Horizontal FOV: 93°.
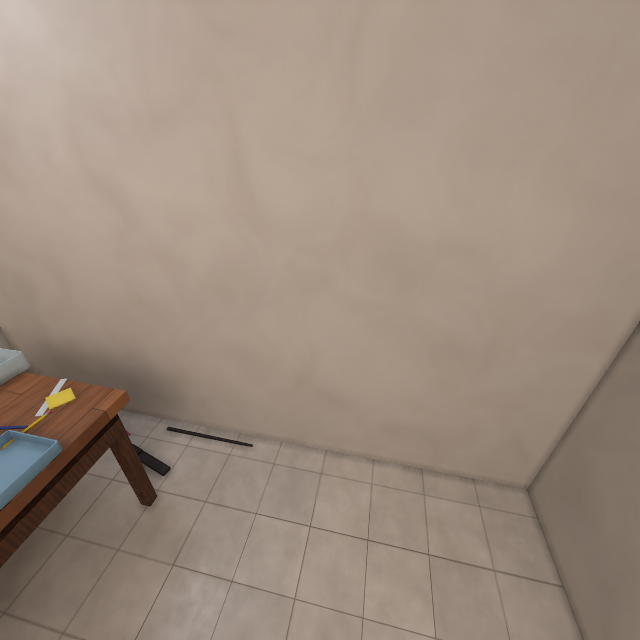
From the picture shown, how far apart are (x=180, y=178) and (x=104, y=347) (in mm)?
1265

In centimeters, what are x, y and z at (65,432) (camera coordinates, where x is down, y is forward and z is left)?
(42.7, 115.3, 96.6)

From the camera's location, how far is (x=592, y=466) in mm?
1319

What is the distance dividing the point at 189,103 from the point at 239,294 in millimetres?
770

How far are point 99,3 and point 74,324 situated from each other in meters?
1.568

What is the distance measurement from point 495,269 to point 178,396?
1949 millimetres

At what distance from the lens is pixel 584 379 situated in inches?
53.08

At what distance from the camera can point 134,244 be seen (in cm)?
146.5

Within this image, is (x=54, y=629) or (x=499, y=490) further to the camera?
(x=499, y=490)

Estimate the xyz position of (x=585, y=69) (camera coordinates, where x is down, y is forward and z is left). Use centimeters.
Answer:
(-70.6, 85.6, -74.9)

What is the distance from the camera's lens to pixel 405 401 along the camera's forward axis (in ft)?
5.341

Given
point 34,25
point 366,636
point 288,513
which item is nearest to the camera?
point 34,25

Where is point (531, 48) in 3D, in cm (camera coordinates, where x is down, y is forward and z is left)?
(-76.6, 85.7, -59.7)

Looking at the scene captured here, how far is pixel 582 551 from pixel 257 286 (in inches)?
72.93

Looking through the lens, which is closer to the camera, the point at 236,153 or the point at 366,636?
the point at 236,153

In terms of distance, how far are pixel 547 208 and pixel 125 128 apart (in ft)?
5.246

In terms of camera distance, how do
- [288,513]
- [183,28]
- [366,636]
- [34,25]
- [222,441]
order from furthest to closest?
[222,441]
[288,513]
[366,636]
[34,25]
[183,28]

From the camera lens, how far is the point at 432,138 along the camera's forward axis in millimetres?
1010

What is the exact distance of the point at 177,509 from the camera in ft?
5.442

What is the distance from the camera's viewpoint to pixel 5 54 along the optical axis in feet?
3.757

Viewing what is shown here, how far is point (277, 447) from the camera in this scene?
1.994 m

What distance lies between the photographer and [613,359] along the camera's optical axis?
4.180 feet
